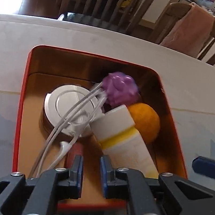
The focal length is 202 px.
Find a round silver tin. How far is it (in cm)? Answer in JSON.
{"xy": [64, 102], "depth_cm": 23.7}
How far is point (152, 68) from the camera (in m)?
0.391
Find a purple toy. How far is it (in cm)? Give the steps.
Location: (119, 90)
Edges: (105, 93), (136, 85)
Size in the image = √((136 − 105)² + (93 − 85)²) = 32 px
Real size ≈ 4.3 cm
Depth = focal length × real size / size in the image = 202 × 4.3 / 32 = 27.1 cm
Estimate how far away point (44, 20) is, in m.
0.355
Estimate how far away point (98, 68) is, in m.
0.272
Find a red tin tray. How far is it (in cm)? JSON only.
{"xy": [19, 121], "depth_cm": 17.1}
